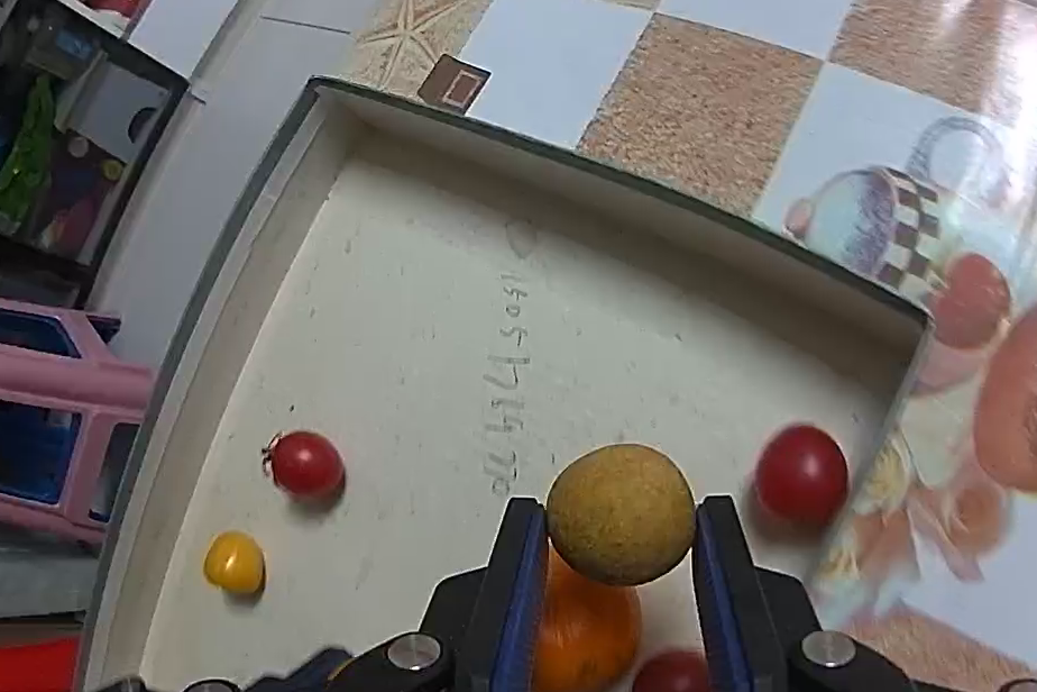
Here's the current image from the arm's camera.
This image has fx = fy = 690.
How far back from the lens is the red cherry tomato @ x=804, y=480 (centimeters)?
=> ~15.0 centimeters
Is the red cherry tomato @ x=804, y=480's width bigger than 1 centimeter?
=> yes
